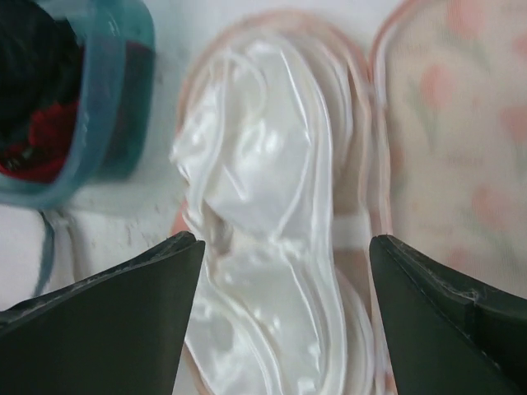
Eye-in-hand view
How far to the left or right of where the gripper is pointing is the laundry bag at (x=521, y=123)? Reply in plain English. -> For the laundry bag at (x=521, y=123): 14.0 centimetres to the right.
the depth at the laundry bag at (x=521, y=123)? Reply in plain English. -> Roughly 21.0 centimetres from the viewpoint.
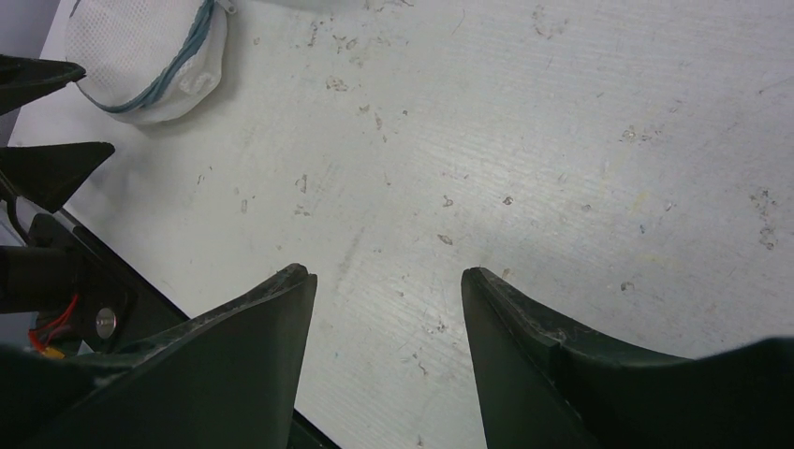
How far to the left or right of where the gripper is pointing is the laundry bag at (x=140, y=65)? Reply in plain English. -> For the laundry bag at (x=140, y=65): 21.6 centimetres to the left.
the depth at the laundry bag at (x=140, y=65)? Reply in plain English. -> Roughly 34.9 centimetres from the viewpoint.
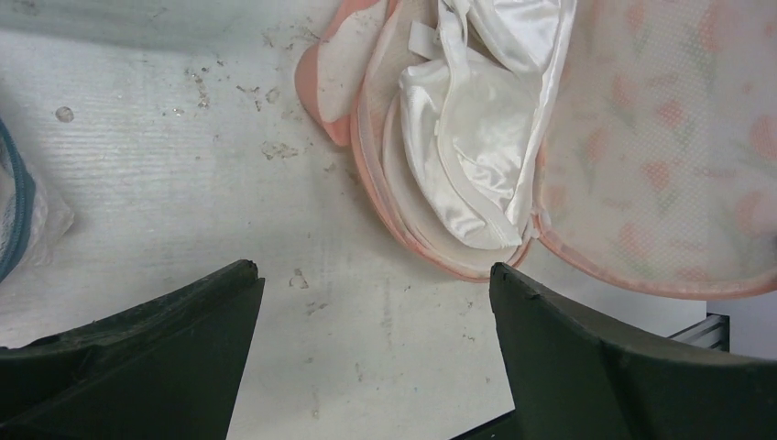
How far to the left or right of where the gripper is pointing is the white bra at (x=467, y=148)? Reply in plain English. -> For the white bra at (x=467, y=148): 5.9 centimetres to the right.
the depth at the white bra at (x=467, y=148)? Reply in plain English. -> Roughly 26.9 centimetres from the viewpoint.
